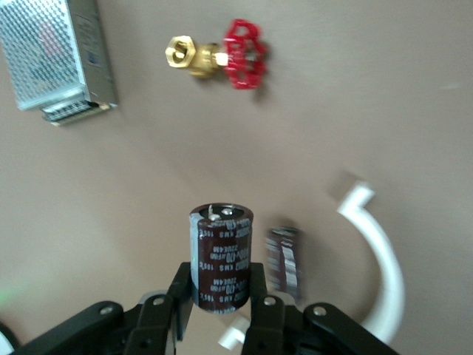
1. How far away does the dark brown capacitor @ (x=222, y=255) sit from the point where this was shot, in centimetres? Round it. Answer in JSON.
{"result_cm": 13}
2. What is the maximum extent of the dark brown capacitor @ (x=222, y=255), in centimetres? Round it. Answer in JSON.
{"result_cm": 5}
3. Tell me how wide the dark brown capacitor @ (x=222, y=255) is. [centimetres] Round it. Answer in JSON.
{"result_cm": 3}
